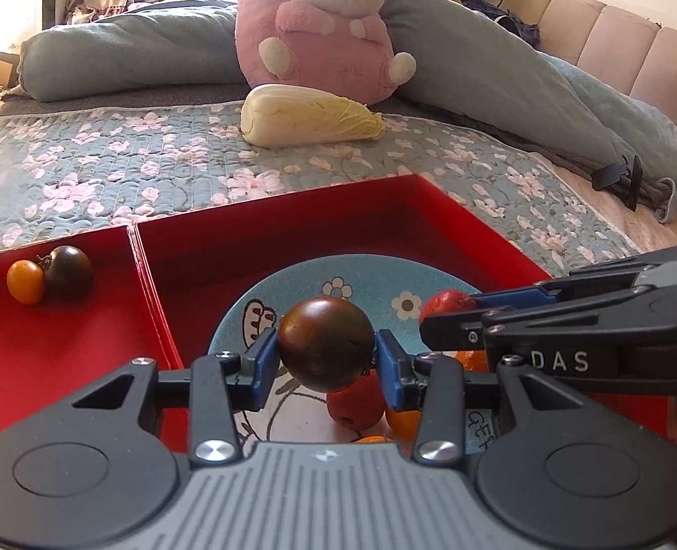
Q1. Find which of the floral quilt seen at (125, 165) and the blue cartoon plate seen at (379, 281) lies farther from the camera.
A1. The floral quilt

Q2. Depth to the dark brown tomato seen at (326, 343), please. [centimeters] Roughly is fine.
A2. 14 centimeters

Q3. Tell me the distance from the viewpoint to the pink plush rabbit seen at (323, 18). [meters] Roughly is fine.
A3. 0.51 meters

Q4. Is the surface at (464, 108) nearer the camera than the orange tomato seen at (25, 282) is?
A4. No

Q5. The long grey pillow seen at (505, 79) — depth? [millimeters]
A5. 658 millimeters

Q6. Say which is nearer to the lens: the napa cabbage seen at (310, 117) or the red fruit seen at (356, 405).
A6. The red fruit

